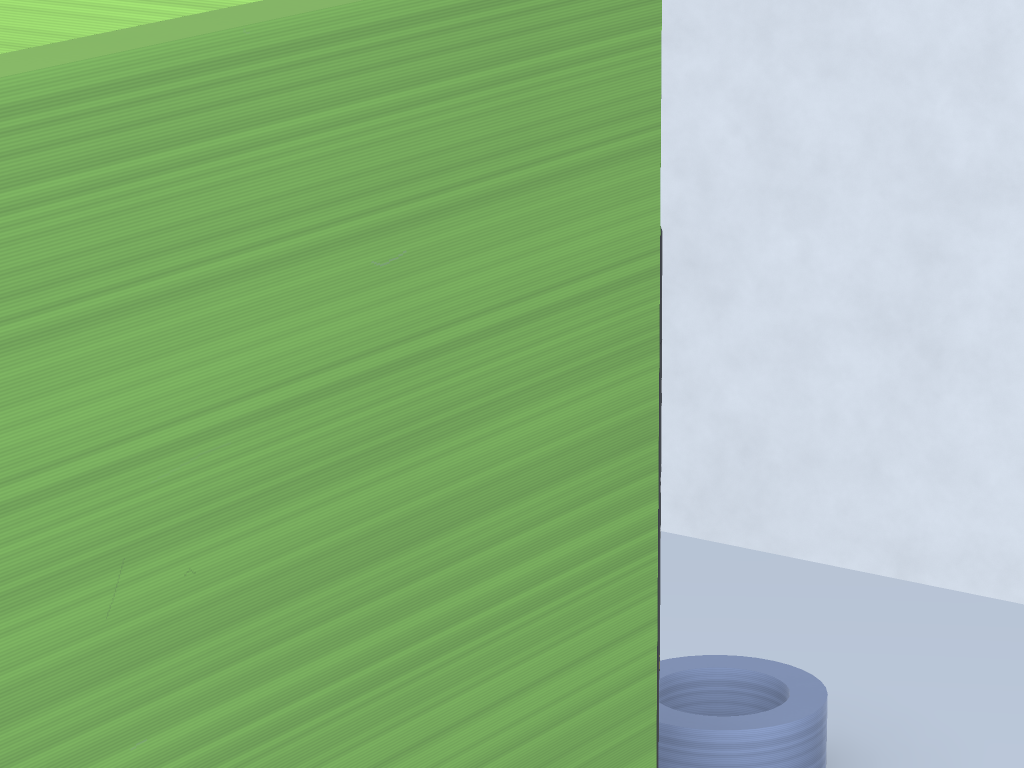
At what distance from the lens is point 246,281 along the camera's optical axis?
43.7 centimetres

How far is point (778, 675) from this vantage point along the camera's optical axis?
2.534ft

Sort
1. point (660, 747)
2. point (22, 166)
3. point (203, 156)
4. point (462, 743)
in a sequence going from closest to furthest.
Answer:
1. point (22, 166)
2. point (203, 156)
3. point (462, 743)
4. point (660, 747)

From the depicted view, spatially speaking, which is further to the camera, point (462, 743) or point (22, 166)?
point (462, 743)

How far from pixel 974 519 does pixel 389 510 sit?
2.774m

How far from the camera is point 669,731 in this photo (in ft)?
2.437

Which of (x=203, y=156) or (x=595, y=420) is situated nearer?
(x=203, y=156)

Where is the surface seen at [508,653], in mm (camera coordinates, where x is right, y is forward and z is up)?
(-1, 504, -41)

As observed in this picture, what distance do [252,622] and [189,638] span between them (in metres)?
0.013

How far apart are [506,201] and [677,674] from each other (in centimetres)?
30.7

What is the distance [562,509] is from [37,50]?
0.441 ft

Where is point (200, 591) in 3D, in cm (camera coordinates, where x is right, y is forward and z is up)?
(-4.1, 43.9, -2.7)

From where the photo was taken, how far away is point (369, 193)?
457 mm

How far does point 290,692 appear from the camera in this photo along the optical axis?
0.459 meters

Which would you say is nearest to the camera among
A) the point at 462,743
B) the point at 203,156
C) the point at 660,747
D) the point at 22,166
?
the point at 22,166

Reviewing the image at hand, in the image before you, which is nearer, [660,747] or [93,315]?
[93,315]

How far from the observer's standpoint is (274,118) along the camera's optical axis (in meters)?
0.437

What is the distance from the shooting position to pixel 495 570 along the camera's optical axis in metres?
0.498

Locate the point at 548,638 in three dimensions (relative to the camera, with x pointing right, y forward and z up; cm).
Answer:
(0.6, 51.3, -3.9)

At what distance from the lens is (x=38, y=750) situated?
0.416 m

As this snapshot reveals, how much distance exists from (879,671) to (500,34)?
384 mm

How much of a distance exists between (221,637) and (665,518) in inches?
114.33

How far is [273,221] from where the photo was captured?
1.444ft
